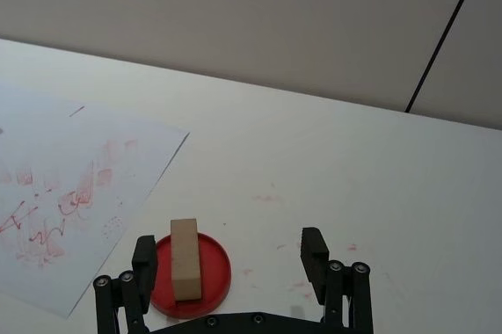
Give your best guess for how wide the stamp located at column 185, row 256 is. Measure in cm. about 1.9cm
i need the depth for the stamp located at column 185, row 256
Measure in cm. about 24.4cm
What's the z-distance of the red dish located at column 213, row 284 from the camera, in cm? about 26.9cm
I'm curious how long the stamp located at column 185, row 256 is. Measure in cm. about 5.8cm
